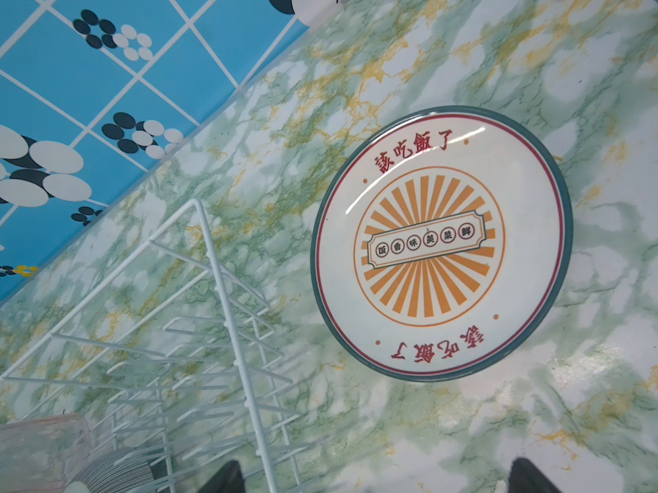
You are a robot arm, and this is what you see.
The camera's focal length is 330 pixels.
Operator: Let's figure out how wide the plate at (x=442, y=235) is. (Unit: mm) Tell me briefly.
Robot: The plate at (x=442, y=235): about 196mm.
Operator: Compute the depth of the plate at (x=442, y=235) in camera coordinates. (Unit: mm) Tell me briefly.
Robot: Looks like 261mm.
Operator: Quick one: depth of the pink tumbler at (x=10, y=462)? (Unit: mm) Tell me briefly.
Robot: 334mm or so.
